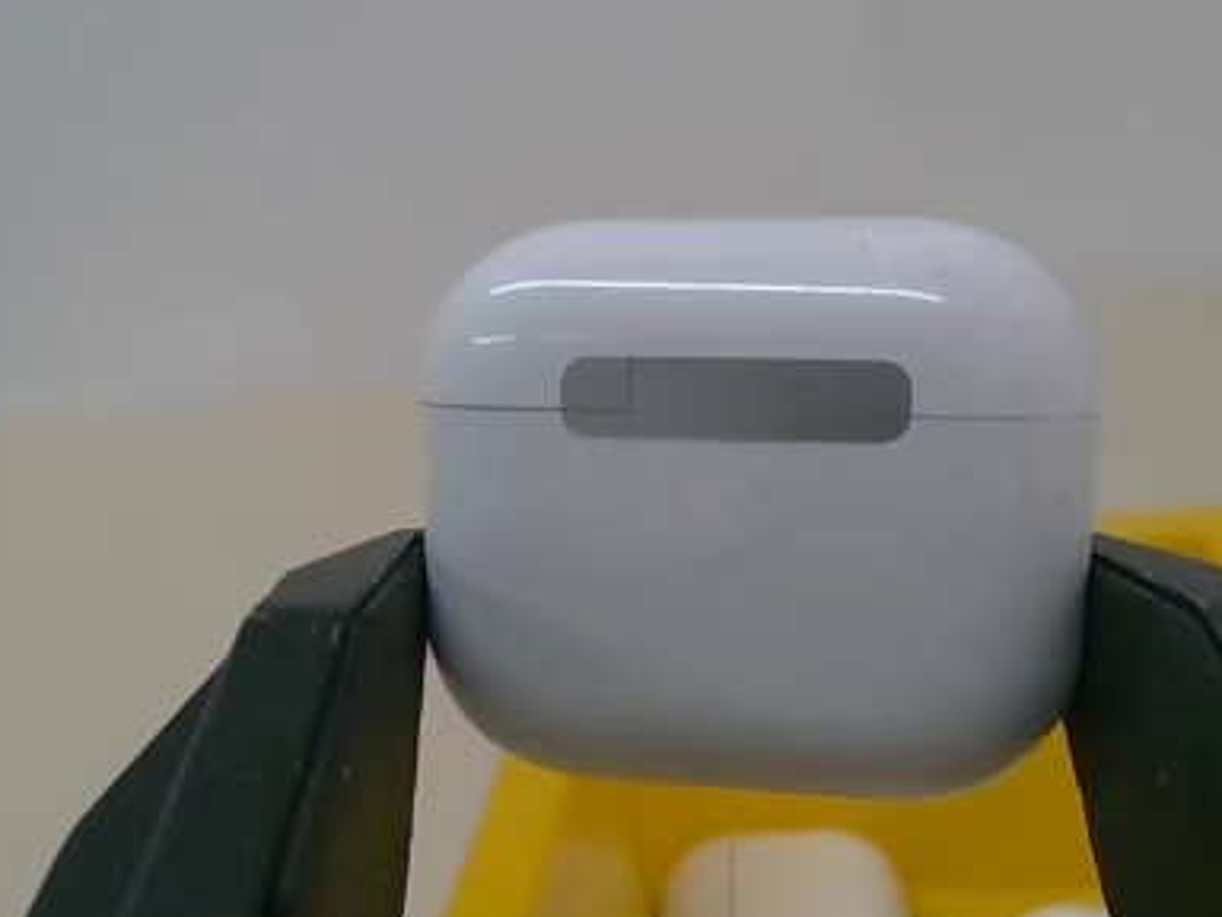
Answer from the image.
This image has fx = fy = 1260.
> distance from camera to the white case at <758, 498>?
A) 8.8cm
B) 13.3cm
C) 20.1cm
A
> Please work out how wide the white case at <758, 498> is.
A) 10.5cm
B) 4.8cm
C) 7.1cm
B
